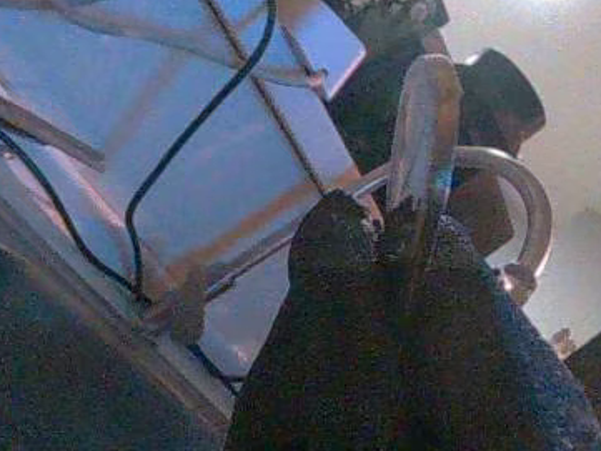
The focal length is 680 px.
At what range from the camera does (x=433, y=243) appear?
0.252ft

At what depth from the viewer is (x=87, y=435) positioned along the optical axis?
0.53 metres

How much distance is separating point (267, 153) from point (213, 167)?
0.150ft

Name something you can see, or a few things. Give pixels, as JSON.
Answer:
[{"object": "handle", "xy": [427, 118]}]

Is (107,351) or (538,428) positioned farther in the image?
(107,351)

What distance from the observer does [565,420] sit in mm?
62

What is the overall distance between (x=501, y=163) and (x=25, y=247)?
33.6cm

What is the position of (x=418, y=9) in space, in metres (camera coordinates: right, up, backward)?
(0.129, 0.240, -0.725)

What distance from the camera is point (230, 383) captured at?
699mm

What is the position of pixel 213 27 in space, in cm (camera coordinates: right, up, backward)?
(-6.3, 14.3, -47.8)

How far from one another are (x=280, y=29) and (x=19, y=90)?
0.19 m

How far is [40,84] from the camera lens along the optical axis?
0.47 m

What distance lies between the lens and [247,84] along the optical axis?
0.52 meters

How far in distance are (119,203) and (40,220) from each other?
6.8 centimetres

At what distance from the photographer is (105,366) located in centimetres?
51.3

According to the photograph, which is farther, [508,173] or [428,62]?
[508,173]

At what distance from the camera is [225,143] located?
0.54 meters

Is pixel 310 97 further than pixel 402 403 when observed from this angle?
Yes
